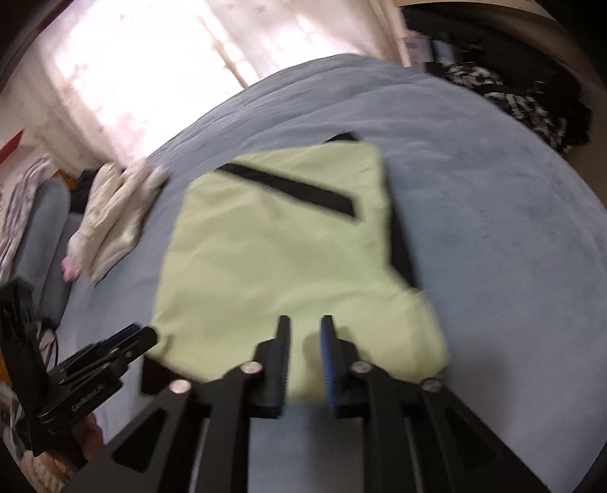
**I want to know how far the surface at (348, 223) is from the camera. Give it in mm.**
Around 184 mm.

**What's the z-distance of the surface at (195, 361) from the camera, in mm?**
That's 159 mm.

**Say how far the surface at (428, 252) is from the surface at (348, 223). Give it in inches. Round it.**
I'd say 3 in.

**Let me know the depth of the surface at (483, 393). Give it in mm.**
Roughly 92 mm from the viewpoint.

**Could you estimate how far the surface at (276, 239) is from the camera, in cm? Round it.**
Estimated at 20 cm.

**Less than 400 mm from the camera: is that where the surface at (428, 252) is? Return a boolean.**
true

